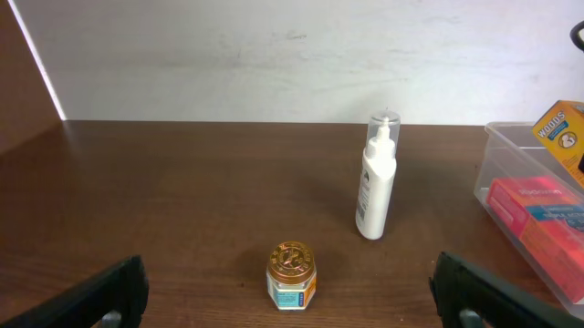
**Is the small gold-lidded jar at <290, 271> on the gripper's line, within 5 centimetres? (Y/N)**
N.

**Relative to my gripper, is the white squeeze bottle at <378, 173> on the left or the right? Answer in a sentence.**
The side of the gripper that the white squeeze bottle at <378, 173> is on is the right.

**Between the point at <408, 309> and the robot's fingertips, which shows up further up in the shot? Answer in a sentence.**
In the shot, the robot's fingertips appear further up.

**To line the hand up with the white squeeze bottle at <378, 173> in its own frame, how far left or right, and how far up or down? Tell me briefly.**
Move 8.3 centimetres right and 6.5 centimetres down.

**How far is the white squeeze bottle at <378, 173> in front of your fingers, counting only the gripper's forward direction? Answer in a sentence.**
The remaining forward travel before the fingers are even with the white squeeze bottle at <378, 173> is 19.1 centimetres.

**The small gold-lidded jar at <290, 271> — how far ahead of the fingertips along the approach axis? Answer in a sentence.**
The small gold-lidded jar at <290, 271> lies ahead of the gripper tips, along the gripper axis, by 11.2 centimetres.

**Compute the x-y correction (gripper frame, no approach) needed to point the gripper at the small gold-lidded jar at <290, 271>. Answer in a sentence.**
It's 0.3 centimetres left and 11.8 centimetres down in the gripper's frame.

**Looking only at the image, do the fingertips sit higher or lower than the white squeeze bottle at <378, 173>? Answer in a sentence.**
The fingertips are lower in the image.

